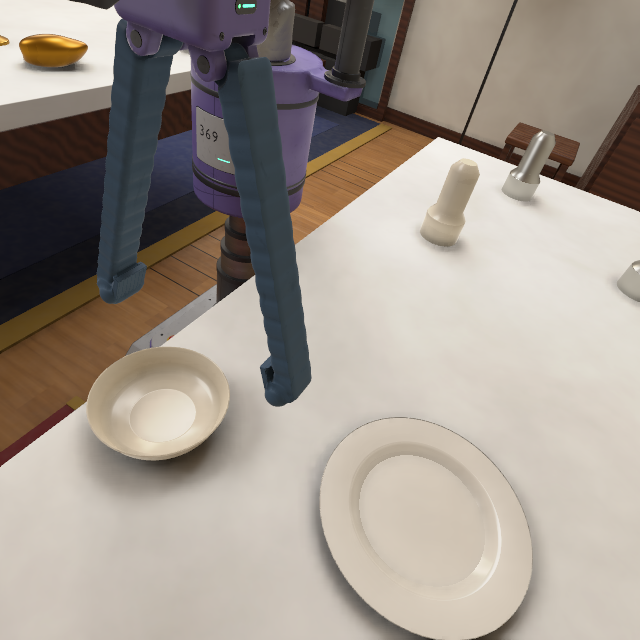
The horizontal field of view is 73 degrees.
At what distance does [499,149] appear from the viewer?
3709mm

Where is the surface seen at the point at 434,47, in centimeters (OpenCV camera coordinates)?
(94.0, -223.7, 357.0)

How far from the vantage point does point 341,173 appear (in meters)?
3.056

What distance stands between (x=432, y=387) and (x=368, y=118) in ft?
12.642

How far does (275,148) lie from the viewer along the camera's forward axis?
0.952 feet

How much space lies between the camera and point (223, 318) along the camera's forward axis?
30.69 inches

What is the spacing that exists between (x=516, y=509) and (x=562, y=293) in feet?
2.097

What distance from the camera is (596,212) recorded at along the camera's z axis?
1.447m

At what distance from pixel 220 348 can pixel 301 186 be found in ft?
1.871

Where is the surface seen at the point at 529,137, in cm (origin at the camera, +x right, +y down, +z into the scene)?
(132.7, -115.6, 275.3)

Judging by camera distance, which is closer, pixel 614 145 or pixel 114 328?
pixel 114 328

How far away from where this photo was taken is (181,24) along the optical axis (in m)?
0.235

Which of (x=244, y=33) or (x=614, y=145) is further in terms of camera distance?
(x=614, y=145)

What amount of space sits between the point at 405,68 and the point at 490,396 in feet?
12.513

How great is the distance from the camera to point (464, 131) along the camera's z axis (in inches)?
127.24

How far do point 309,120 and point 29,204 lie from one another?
179.9cm

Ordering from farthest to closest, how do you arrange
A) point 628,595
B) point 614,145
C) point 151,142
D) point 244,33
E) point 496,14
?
1. point 496,14
2. point 614,145
3. point 628,595
4. point 151,142
5. point 244,33

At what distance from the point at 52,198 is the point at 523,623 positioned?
251.8 centimetres

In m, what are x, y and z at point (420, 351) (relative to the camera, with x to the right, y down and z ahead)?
(0.187, 0.059, 0.808)

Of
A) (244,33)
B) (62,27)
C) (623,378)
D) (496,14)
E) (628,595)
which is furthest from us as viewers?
(496,14)

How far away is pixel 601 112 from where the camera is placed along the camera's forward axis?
3252mm

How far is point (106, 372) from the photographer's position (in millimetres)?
596

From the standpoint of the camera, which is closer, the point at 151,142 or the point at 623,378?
the point at 151,142
